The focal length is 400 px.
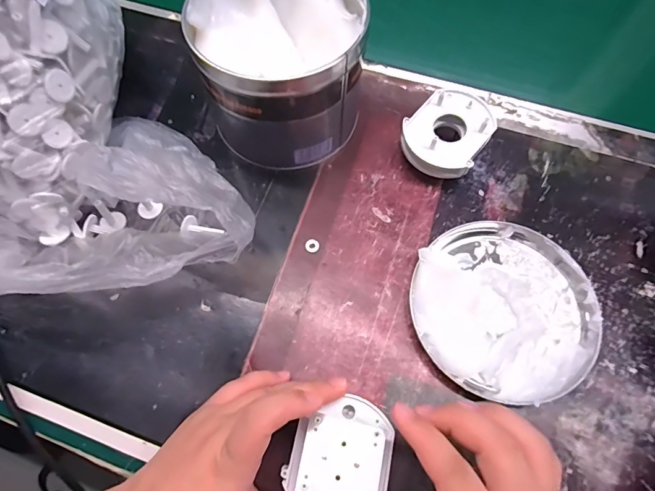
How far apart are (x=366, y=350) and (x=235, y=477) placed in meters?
0.12

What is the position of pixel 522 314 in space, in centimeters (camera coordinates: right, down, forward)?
(14.2, 5.0, 29.8)

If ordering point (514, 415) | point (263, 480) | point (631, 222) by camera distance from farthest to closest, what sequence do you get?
point (631, 222) > point (263, 480) > point (514, 415)

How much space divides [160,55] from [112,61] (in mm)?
87

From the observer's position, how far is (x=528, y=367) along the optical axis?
28.0cm

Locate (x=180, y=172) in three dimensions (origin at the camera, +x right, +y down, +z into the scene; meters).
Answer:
(-0.097, -0.048, 0.259)

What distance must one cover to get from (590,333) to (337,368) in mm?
179

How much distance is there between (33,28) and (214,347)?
9.26 inches

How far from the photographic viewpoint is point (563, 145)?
356mm

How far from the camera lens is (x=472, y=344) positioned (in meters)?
0.28

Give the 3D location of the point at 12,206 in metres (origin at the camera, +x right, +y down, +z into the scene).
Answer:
(-0.221, -0.027, 0.271)

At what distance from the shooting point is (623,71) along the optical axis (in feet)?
2.57

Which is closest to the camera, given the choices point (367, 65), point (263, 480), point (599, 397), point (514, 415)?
point (514, 415)

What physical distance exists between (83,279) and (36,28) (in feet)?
0.52

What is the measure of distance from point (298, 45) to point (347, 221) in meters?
0.15

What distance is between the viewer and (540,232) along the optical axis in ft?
1.05

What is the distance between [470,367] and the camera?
0.27 m

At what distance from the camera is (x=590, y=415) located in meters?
0.27

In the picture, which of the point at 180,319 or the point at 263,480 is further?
the point at 180,319

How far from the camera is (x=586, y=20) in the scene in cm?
76.2

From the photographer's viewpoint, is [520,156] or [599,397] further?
[520,156]

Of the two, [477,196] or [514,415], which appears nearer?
[514,415]

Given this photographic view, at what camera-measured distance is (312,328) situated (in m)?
0.29
